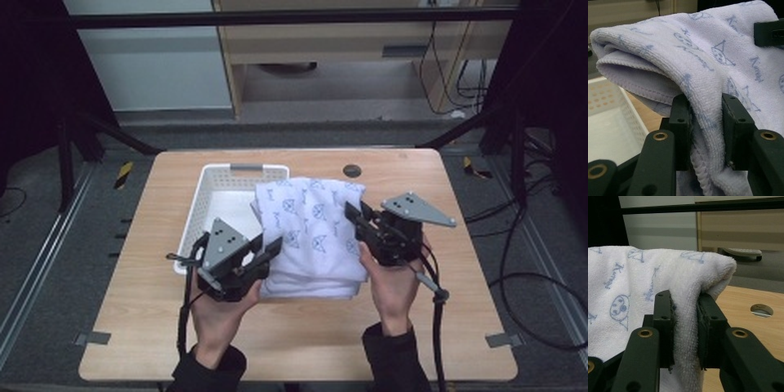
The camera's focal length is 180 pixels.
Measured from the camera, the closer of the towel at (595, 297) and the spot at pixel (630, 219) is the towel at (595, 297).
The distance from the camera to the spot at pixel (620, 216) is 1.41 meters.
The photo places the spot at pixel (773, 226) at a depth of 1.24 meters.
